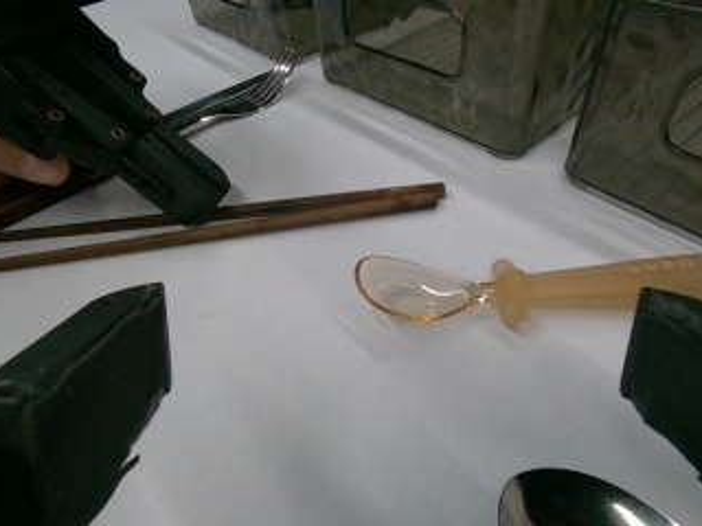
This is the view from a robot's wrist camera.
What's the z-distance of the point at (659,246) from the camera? 0.183 meters
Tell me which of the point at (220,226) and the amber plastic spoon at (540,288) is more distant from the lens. the point at (220,226)
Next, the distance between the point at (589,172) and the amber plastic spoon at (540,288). 0.071 meters
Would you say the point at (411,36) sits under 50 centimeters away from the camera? yes
